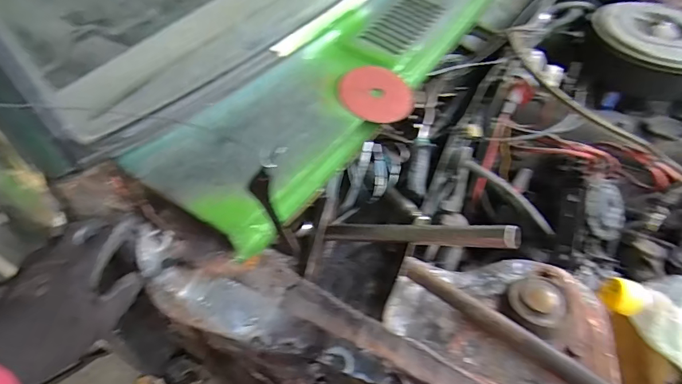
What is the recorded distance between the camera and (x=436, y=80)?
2.511ft

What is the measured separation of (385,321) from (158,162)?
12.65 inches

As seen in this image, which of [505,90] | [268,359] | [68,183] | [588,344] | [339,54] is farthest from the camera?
[505,90]

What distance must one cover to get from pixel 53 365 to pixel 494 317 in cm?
42.1

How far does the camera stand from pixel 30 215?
516 mm

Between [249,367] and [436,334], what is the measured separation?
0.275 m

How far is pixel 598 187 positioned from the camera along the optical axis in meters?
0.720

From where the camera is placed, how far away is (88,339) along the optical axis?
1.320 ft

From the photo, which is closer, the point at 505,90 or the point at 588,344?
the point at 588,344

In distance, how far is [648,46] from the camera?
81.3cm

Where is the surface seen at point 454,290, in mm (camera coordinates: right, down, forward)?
(128, 112, 495)

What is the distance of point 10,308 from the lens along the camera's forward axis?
0.379m

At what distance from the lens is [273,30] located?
0.616 metres

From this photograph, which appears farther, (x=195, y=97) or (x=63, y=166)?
(x=195, y=97)

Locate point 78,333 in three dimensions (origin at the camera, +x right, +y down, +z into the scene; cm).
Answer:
(-23.5, 12.7, 39.2)

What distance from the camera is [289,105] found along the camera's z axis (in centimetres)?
56.7

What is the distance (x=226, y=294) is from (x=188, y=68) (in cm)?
29.7

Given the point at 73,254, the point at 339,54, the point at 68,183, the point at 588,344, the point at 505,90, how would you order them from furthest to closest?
1. the point at 505,90
2. the point at 339,54
3. the point at 68,183
4. the point at 588,344
5. the point at 73,254

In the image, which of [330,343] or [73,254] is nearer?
[73,254]

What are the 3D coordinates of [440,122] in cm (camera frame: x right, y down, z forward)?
(15.2, -10.6, 67.0)

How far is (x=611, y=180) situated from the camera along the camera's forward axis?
0.765 metres

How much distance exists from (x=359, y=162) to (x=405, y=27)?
226mm

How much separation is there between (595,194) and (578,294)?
27.9cm
